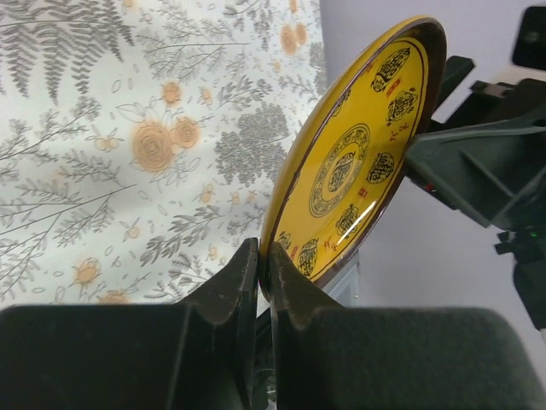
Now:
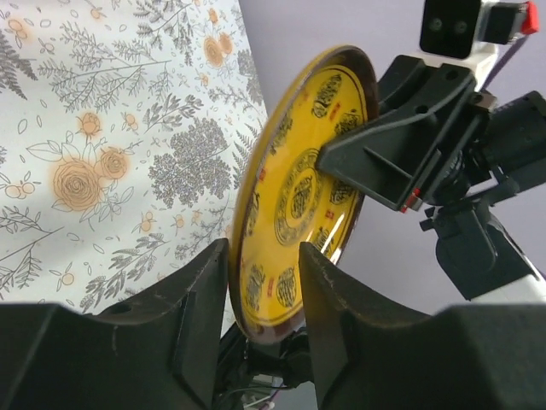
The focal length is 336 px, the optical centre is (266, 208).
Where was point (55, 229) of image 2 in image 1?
[129, 185]
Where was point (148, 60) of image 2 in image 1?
[229, 40]
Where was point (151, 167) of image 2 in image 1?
[217, 143]
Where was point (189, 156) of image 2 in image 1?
[253, 138]
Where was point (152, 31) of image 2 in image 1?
[236, 13]
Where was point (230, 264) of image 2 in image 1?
moved
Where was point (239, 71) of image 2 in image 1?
[309, 62]
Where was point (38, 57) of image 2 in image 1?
[137, 25]
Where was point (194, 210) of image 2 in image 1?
[250, 191]
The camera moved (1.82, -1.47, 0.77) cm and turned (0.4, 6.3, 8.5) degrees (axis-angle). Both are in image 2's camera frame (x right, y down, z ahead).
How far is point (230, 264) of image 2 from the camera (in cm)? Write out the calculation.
In image 1: it moved, so can't triangulate
Depth by eye ≈ 13.5 cm
